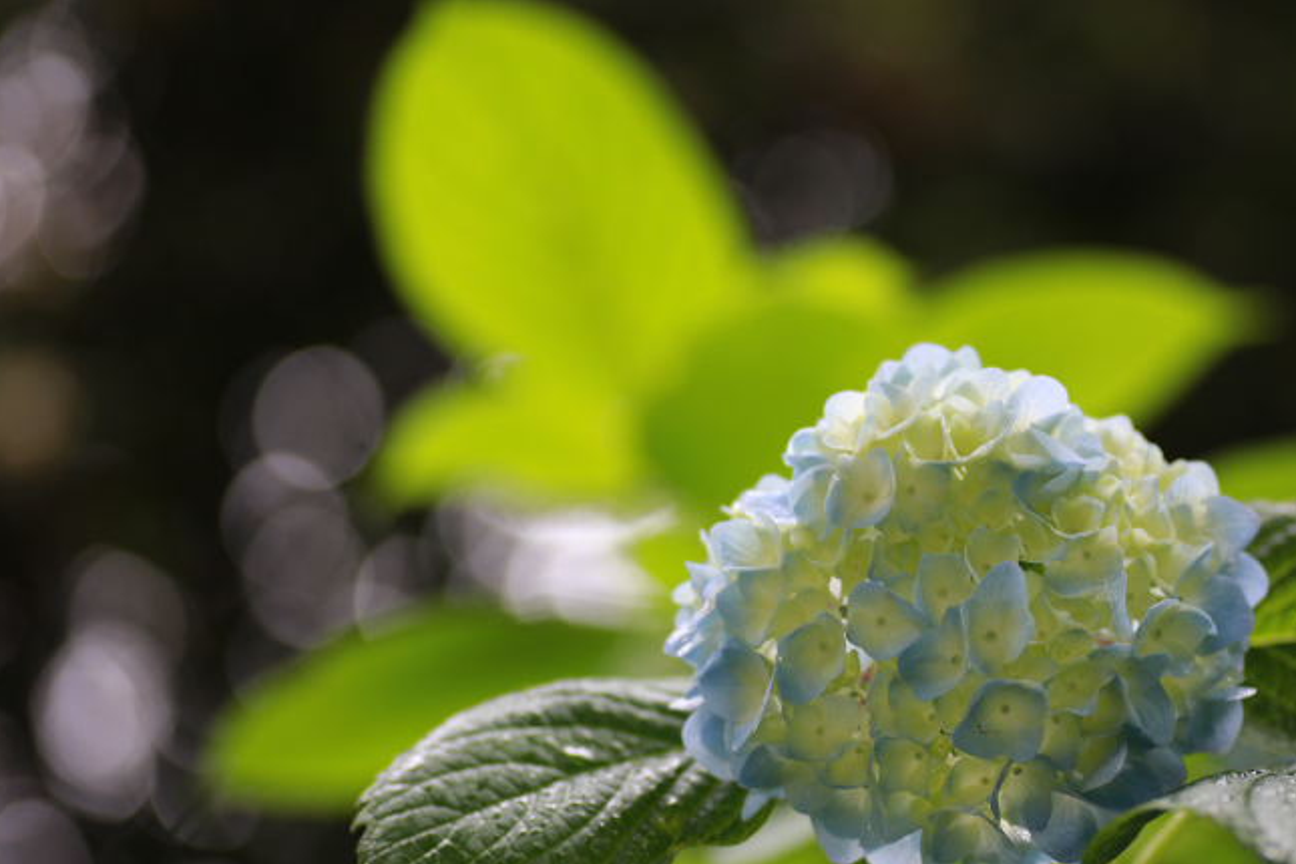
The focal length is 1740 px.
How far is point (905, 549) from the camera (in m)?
0.280
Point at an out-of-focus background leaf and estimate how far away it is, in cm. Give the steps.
Position in the image: (388, 700)
Opposite edges: (211, 768), (625, 635)
Apparent span = √((625 - 211)² + (768 - 635)²) = 435 px
Real span ≈ 11.5 cm
Distance = focal length · real span / apparent span = 1740 · 11.5 / 435 = 46.0 cm
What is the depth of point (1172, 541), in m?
0.283
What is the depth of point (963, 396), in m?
0.286
